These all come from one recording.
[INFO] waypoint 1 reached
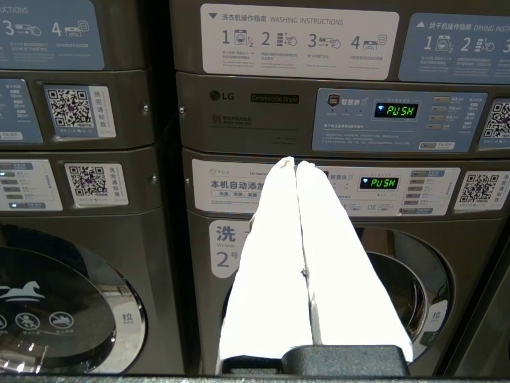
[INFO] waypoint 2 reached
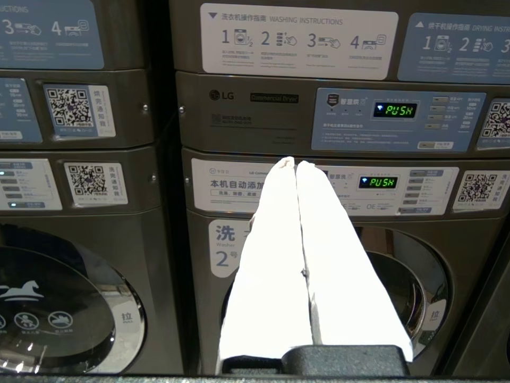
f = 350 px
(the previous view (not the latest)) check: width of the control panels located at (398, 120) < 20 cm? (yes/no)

yes

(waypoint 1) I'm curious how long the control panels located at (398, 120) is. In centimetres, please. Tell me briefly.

Along its longest axis, the control panels located at (398, 120) measures 28.1 cm.

